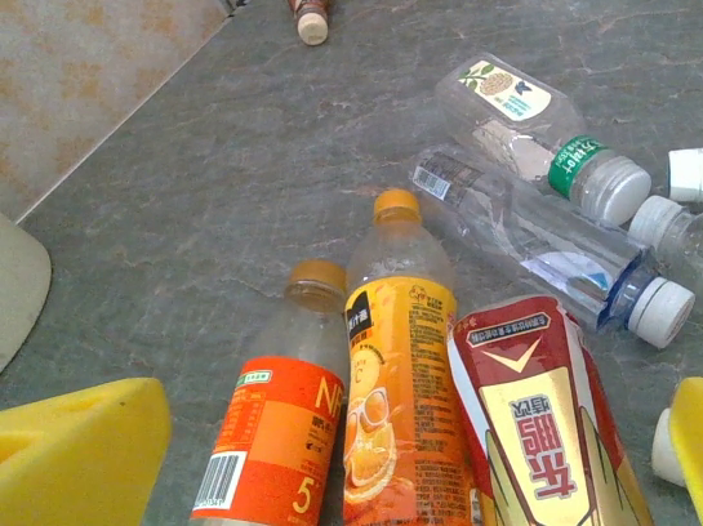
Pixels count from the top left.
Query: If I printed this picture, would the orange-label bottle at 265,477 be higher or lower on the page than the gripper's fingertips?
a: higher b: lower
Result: b
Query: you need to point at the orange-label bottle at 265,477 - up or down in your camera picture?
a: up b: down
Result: b
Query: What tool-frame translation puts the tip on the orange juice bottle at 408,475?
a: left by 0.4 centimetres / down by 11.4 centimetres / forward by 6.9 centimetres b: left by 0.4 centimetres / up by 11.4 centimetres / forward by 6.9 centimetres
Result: a
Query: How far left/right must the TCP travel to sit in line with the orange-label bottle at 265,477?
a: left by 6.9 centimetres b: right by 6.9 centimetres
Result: a
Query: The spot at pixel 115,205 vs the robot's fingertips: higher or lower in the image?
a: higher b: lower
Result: a
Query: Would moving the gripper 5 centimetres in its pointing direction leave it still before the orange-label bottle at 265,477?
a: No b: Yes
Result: b
